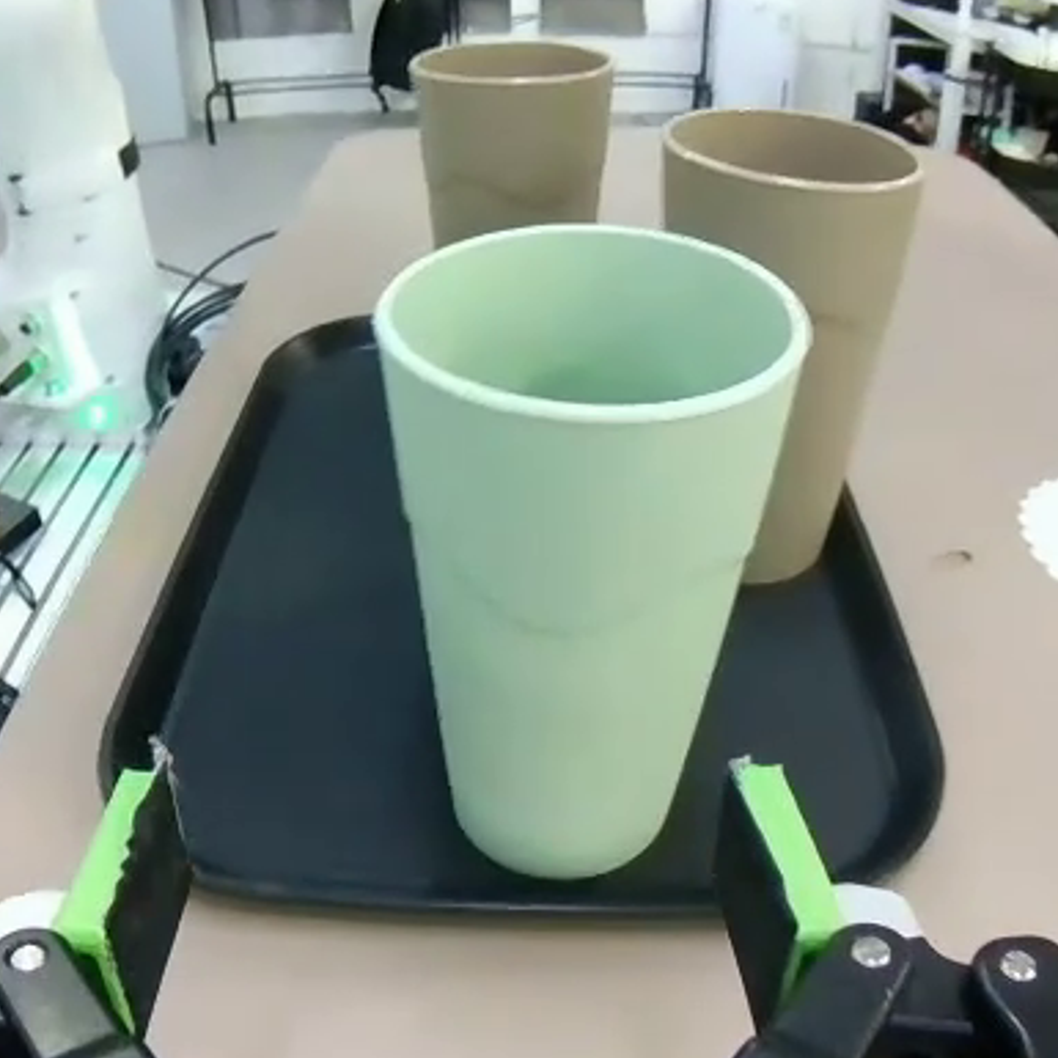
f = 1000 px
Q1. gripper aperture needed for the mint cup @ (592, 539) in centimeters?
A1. About 7.2 centimeters

